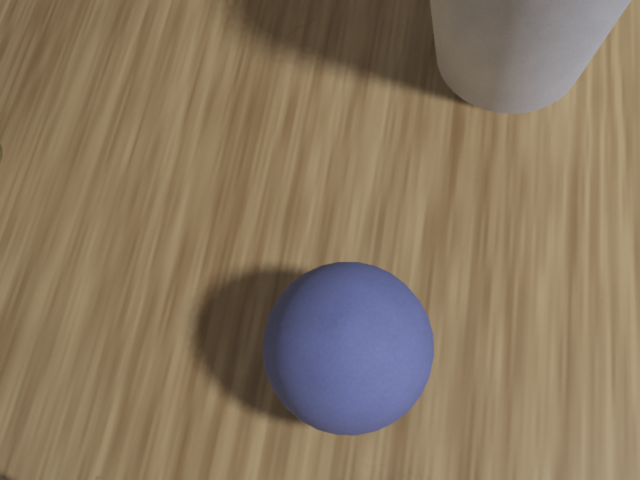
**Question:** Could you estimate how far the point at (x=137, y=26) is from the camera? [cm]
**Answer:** 33 cm.

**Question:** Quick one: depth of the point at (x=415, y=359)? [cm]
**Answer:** 21 cm.

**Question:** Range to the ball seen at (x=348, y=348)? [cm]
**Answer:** 20 cm.

